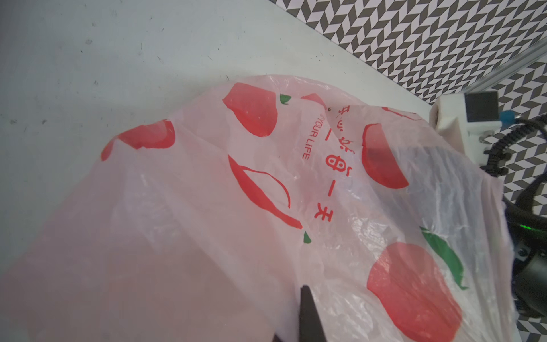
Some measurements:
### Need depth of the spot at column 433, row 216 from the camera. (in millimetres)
The spot at column 433, row 216 sits about 138 mm away.

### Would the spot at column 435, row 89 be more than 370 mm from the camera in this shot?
Yes

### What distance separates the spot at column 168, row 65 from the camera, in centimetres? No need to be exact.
It's 23 cm away.

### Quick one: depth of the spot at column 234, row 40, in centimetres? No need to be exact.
Approximately 30 cm.

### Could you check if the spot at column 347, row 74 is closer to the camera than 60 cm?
Yes

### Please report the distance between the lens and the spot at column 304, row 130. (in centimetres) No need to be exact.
Approximately 19 cm.

